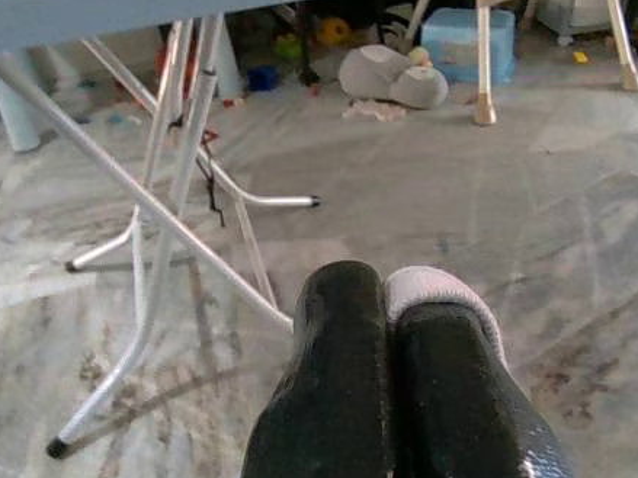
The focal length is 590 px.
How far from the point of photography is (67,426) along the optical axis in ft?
3.31

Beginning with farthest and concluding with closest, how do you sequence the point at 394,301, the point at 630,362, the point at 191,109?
1. the point at 630,362
2. the point at 191,109
3. the point at 394,301

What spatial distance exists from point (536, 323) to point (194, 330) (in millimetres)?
680

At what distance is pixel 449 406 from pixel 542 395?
3.387ft

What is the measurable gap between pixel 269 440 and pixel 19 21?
0.53 metres

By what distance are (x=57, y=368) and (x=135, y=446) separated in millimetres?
278

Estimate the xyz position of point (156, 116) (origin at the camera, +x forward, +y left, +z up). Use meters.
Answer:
(1.149, 0.306, 0.229)

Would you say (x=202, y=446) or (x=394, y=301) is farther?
(x=202, y=446)

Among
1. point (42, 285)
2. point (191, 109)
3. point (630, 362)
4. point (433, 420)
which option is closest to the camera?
point (433, 420)

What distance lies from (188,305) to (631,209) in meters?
1.05

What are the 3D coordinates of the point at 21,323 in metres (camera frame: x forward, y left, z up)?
(1.289, 0.632, -0.181)

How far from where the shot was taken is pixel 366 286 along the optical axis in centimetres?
8.6

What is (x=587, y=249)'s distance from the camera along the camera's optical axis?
4.199 ft

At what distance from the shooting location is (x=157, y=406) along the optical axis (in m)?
1.07

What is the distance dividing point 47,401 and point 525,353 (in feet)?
2.91

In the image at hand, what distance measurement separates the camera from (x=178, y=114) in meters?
1.05

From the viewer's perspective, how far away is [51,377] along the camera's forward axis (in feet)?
3.81

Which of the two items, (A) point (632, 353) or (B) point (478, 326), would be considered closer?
(B) point (478, 326)

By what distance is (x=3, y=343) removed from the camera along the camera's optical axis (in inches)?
49.07

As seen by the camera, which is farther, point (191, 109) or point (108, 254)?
point (108, 254)

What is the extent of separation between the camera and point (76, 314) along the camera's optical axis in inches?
50.94

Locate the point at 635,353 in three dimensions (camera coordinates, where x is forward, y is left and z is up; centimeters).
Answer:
(104.8, -57.8, -21.0)

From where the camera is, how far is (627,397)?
3.206 feet
